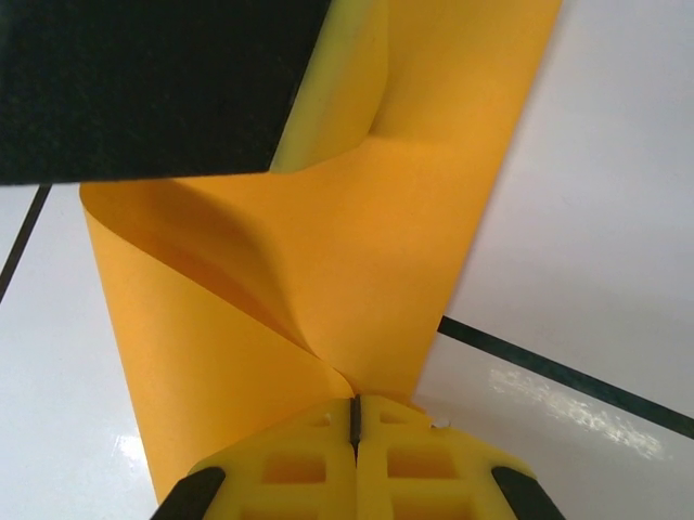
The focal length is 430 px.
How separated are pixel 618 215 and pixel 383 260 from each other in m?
0.052

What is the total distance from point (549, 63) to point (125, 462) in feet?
0.463

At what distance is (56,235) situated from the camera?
0.382ft

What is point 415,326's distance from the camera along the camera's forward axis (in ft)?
0.316

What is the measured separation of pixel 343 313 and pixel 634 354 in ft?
0.206

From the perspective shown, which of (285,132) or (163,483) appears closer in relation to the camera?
(285,132)

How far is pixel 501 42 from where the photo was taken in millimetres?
98

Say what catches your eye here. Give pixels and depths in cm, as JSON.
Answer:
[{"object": "dark blurred block", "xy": [141, 76], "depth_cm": 4.5}]

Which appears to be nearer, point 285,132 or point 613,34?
point 285,132

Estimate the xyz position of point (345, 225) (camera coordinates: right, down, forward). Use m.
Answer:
(0.000, -0.009, 0.101)

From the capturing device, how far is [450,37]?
0.328 feet

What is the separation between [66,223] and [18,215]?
0.016 meters

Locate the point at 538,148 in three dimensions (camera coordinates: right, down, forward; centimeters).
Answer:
(4.4, -2.6, 9.7)

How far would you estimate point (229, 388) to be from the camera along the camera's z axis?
99 millimetres

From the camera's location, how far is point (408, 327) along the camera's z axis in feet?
0.316

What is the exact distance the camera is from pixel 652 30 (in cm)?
9.6

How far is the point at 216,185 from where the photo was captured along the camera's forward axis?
108mm
